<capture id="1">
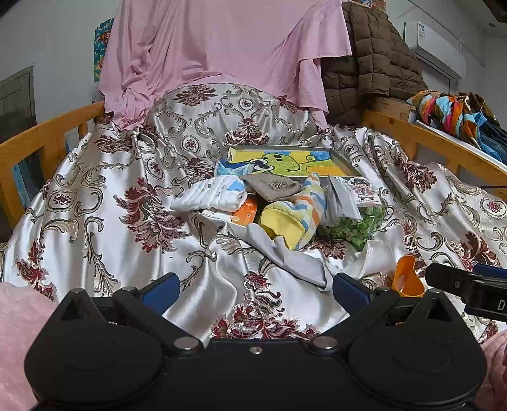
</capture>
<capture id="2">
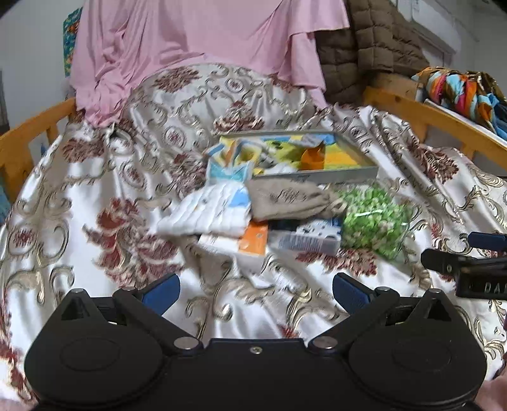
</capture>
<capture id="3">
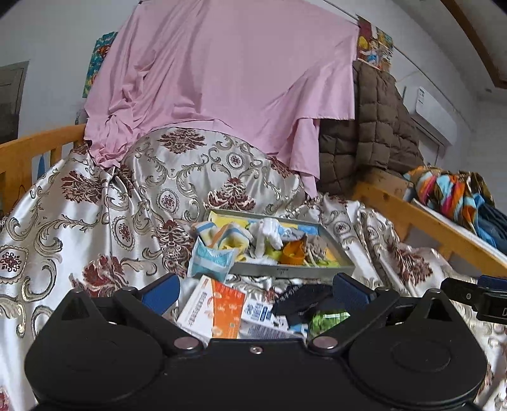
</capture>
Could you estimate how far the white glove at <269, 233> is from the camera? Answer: Roughly 487 millimetres.
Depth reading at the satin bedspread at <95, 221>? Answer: 337 millimetres.
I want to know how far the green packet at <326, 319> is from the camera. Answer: The camera is 340 millimetres from the green packet at <326, 319>.
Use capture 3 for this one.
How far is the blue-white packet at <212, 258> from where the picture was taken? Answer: About 406 millimetres.
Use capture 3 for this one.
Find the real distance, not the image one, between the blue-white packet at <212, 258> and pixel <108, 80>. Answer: Close to 1025 millimetres.
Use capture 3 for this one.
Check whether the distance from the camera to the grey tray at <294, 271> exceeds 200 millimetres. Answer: yes
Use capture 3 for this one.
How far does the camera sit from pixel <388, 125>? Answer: Approximately 778 millimetres.
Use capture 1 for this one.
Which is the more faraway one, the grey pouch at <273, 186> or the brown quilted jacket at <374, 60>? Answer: Farther: the brown quilted jacket
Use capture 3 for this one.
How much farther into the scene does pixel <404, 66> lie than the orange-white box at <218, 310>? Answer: Around 988 millimetres deeper.
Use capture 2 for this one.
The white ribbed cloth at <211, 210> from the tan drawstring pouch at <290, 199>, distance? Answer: approx 112 millimetres
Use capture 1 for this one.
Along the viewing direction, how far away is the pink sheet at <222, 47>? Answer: 948 millimetres.
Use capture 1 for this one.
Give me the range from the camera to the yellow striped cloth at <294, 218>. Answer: Depth: 356 millimetres.
